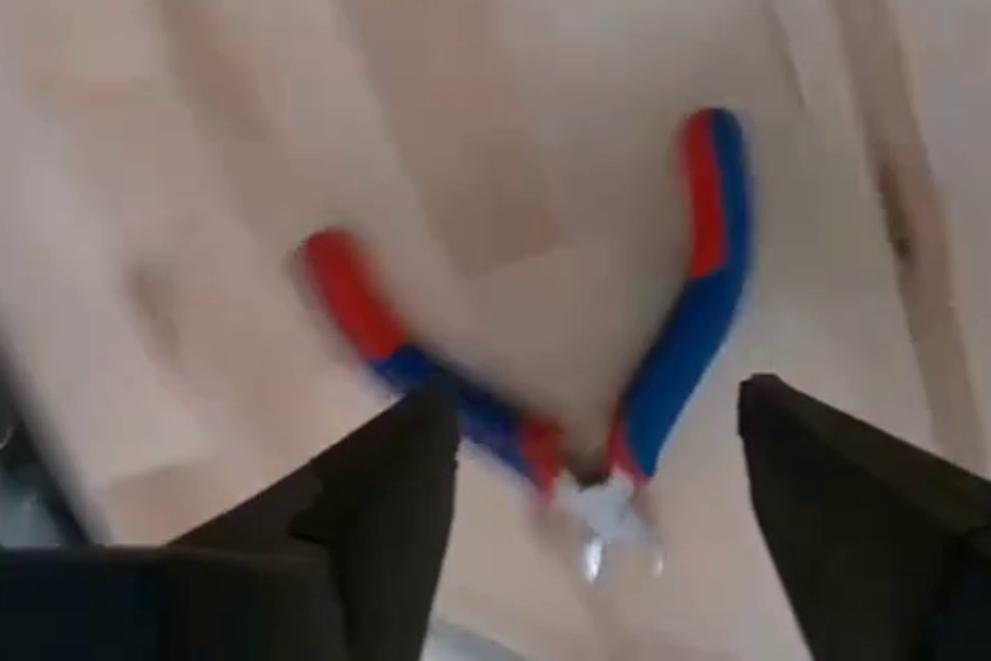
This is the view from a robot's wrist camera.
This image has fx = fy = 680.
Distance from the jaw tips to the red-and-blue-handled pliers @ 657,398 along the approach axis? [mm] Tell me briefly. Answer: About 33 mm, forward only.
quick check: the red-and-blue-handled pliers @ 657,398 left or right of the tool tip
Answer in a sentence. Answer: Pretty sure it's right.
